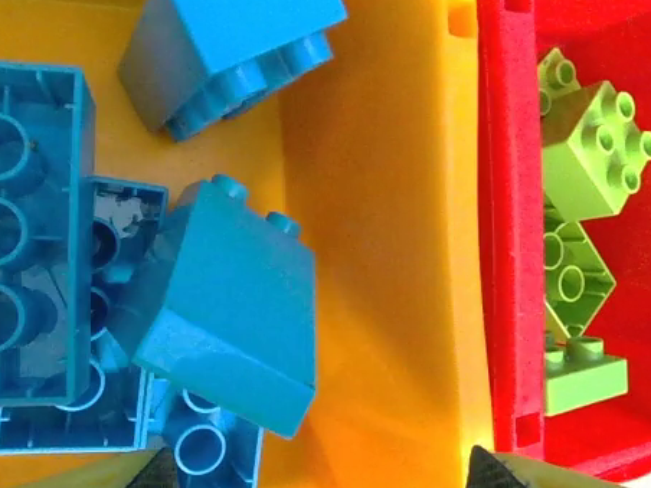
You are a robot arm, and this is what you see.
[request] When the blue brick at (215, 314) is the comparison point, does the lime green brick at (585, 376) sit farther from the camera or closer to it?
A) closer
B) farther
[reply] B) farther
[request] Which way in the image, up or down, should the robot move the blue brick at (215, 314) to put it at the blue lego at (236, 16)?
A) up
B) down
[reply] A) up
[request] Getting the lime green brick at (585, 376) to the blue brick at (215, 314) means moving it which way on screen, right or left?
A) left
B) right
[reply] A) left
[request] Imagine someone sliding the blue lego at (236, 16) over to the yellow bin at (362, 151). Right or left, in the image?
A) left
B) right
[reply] B) right
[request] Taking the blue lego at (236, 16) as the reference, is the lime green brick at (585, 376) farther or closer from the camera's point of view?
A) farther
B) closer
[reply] A) farther
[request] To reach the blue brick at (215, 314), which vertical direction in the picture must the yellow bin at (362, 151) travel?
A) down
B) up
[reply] A) down
